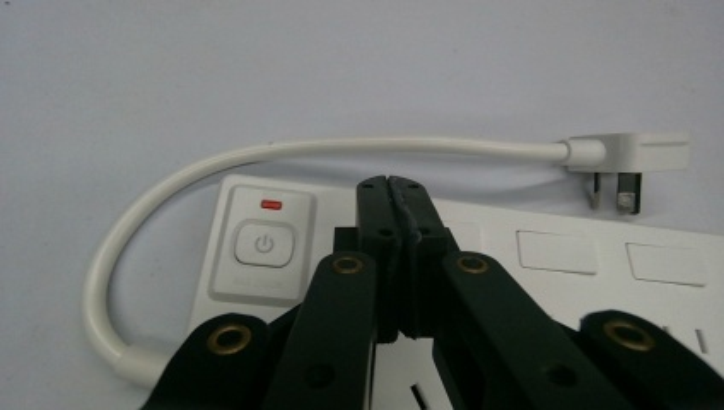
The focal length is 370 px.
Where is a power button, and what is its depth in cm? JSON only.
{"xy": [265, 241], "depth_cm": 11.8}
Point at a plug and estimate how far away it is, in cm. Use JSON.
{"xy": [639, 152], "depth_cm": 14.5}
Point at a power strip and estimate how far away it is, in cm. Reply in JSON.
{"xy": [589, 265], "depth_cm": 13.3}
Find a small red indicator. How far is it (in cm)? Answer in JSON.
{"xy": [272, 205], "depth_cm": 12.3}
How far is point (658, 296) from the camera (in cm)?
13.2
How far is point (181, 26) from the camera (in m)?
0.180
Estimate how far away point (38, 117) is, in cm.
15.2
